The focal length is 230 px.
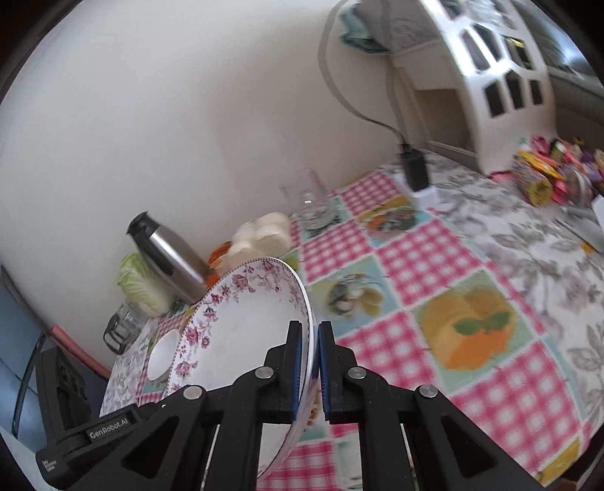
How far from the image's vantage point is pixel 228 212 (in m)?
0.643

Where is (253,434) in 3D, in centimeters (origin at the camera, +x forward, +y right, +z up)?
(5.1, -1.4, -4.6)

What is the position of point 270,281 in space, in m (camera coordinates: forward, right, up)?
(0.186, -0.029, -0.012)

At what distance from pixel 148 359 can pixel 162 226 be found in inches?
14.67

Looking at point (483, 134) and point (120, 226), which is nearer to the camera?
point (483, 134)

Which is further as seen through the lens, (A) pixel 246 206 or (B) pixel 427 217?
(A) pixel 246 206

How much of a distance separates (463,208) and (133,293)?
814 mm

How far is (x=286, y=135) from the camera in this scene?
537 millimetres

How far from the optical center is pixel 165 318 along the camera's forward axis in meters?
0.610

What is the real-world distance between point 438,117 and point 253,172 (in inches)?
22.01

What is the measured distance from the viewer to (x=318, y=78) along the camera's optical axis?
0.450 meters

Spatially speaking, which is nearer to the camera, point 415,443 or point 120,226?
point 415,443

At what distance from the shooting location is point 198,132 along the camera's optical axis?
19.62 inches

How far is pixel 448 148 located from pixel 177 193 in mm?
755

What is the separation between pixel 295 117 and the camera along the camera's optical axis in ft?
1.674

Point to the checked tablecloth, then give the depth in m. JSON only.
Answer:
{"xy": [422, 260], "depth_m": 0.295}

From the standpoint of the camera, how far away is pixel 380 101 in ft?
1.605

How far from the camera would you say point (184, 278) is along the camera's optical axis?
538 millimetres
